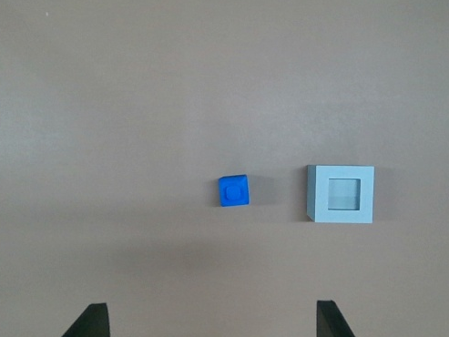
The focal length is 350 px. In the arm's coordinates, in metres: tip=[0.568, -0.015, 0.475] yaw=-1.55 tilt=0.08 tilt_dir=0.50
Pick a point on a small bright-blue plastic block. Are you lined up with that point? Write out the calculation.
Small bright-blue plastic block: at (232, 187)
Going straight down, the gripper lands at: (243, 197)
Error right in the picture ≈ -0.016 m
Error up in the picture ≈ 0.016 m
Picture right, in the arm's axes = (cos(yaw), sin(yaw)) = (cos(-1.55), sin(-1.55)) = (0.021, -1.000)
Picture up, in the arm's axes = (-sin(yaw), cos(yaw)) = (1.000, 0.021)
Move = error right × picture right + error up × picture up = -0.016 × (0.021, -1.000) + 0.016 × (1.000, 0.021) = (0.016, 0.016) m
New position = tip + move = (0.568, -0.015) + (0.016, 0.016) = (0.584, 0.001) m
Length of the move = √(0.016² + 0.016²) = 0.023 m
Lined up (within 0.02 m)? 0.023 ≥ 0.02, so no
